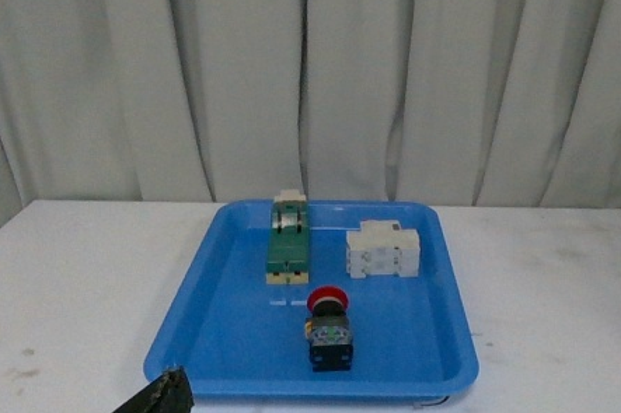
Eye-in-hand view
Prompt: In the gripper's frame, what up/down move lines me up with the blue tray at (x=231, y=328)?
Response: down: 9.9 in

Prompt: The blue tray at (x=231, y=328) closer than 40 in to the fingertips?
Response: yes

